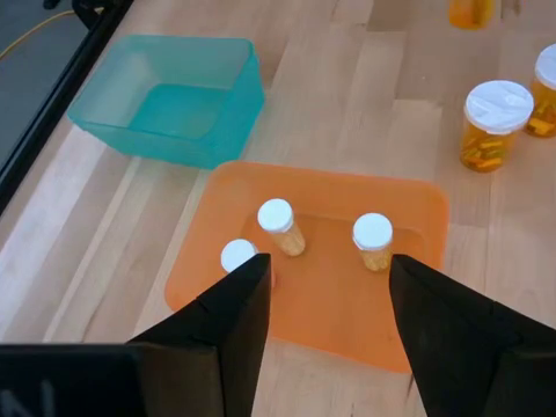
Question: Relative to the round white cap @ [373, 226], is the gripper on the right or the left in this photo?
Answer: Left.

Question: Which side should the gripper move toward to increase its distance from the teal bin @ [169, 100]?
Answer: Right.

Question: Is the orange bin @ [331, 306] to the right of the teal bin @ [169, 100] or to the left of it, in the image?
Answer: Right.

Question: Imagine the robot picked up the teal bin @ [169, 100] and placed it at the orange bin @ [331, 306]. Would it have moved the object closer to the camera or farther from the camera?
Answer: Closer.

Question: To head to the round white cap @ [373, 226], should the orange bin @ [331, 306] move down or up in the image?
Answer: Up.

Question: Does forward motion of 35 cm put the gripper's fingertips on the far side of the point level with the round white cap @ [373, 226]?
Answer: Yes.

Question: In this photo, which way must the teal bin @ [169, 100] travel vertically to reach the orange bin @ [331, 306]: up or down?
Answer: Down.

